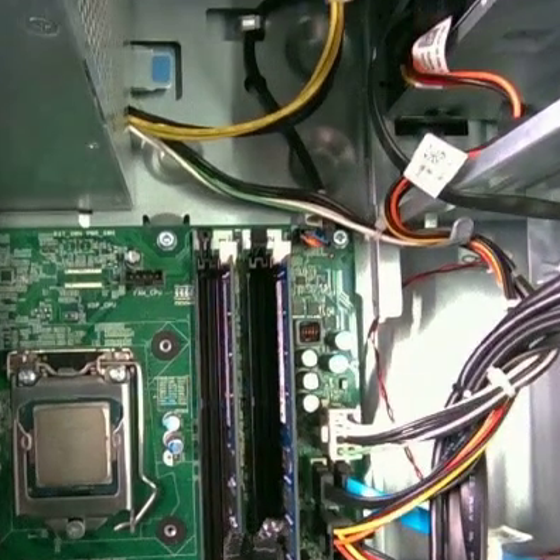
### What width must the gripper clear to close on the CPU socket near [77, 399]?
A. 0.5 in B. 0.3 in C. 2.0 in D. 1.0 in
C

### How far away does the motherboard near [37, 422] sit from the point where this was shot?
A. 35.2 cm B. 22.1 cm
B

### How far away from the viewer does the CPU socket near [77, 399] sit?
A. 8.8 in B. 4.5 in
A

